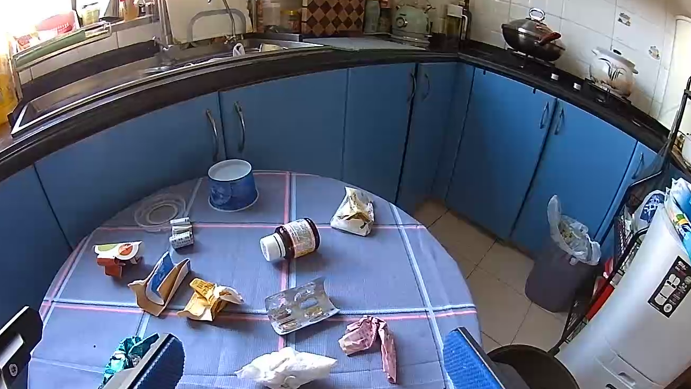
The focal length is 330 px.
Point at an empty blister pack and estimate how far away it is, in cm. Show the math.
Pixel: (300, 306)
Edge pixels: (269, 319), (328, 295)
Span in pixels = √((328 - 269)² + (319 - 295)²) = 64 px
Physical span ≈ 7.3 cm
Distance from the camera = focal length × physical span / span in pixels = 330 × 7.3 / 64 = 37.6 cm
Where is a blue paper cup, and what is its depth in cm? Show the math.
Pixel: (233, 185)
Edge pixels: (208, 186), (255, 184)
Span in pixels = √((255 - 208)² + (186 - 184)²) = 47 px
Physical span ≈ 7.5 cm
Distance from the camera = focal length × physical span / span in pixels = 330 × 7.5 / 47 = 52.7 cm
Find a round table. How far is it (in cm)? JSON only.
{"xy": [419, 263], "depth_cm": 42.3}
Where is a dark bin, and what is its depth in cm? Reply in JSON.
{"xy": [554, 276], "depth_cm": 99.2}
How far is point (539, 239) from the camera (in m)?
1.21
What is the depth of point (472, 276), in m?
1.23
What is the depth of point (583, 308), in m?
0.88
